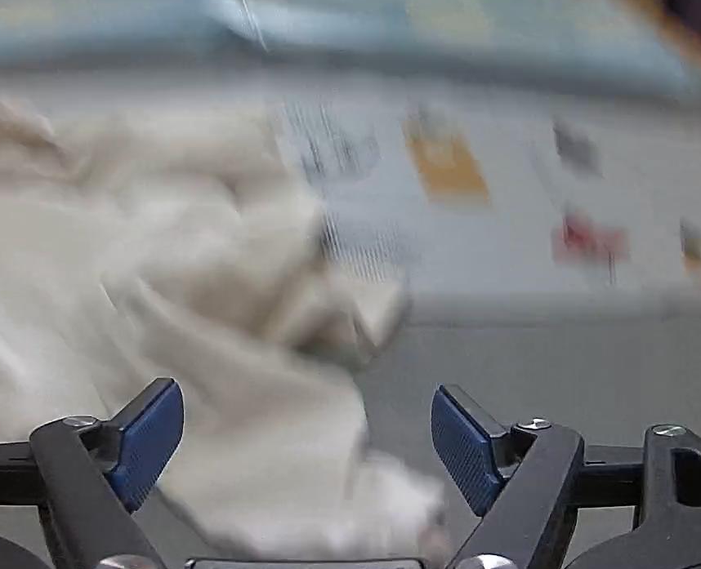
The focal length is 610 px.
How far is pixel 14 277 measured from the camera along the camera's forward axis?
32.0cm

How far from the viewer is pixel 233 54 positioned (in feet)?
2.113

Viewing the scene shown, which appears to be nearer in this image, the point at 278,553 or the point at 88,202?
the point at 278,553

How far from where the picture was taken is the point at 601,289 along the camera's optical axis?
438mm

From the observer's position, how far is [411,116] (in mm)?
589

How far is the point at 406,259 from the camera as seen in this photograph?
0.429 metres

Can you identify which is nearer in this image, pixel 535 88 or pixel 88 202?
pixel 88 202

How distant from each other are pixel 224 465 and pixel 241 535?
0.117ft

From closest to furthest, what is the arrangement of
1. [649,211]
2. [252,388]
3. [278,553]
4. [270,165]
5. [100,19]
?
[278,553]
[252,388]
[270,165]
[649,211]
[100,19]

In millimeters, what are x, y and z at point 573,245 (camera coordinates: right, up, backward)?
(182, 30, -475)

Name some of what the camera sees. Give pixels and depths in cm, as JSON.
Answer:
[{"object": "garment", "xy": [4, 291], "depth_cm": 31.4}]

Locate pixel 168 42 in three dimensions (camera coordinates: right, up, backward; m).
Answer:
(-0.203, 0.273, -0.629)

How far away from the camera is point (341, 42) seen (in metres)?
0.674

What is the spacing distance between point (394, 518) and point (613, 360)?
22.7 centimetres

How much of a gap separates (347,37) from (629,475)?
2.239 feet

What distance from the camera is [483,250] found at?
45.1 cm

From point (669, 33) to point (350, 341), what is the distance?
0.938 metres

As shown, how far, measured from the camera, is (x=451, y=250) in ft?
1.461
